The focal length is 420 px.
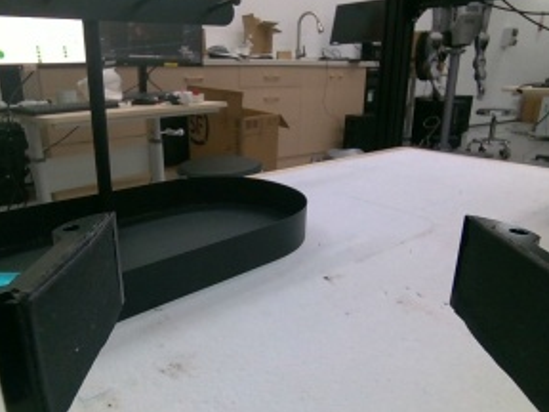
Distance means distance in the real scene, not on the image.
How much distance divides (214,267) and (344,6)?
356.5 centimetres

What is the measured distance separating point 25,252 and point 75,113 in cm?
122.2

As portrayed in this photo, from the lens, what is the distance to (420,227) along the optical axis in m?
0.384

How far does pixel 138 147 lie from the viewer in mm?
2146

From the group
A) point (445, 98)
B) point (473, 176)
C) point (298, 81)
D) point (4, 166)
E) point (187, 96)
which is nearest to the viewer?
point (473, 176)

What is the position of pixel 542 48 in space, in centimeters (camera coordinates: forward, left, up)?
(415.7, -255.3, 150.4)

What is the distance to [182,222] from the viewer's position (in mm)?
384

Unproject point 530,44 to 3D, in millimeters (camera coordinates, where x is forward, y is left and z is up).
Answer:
(4183, -2463, 1553)

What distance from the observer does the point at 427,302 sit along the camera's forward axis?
0.858 ft

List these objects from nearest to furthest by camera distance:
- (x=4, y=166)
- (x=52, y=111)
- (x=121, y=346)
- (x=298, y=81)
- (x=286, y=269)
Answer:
1. (x=121, y=346)
2. (x=286, y=269)
3. (x=52, y=111)
4. (x=4, y=166)
5. (x=298, y=81)

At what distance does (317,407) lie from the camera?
176 millimetres

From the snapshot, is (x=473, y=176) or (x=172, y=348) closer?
(x=172, y=348)

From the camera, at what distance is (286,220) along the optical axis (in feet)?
1.003

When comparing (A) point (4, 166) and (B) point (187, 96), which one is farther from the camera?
(A) point (4, 166)

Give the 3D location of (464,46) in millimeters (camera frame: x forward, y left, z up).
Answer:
(3150, -1384, 1167)

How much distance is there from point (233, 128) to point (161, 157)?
0.454 meters

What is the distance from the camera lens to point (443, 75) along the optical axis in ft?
12.112

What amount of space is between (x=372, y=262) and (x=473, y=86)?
430.1 centimetres

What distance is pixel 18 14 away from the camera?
0.858 feet

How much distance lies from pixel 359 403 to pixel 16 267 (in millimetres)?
253

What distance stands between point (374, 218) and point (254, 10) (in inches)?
118.63

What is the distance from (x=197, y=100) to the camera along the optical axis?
178.4cm

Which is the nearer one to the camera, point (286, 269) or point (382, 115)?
point (286, 269)
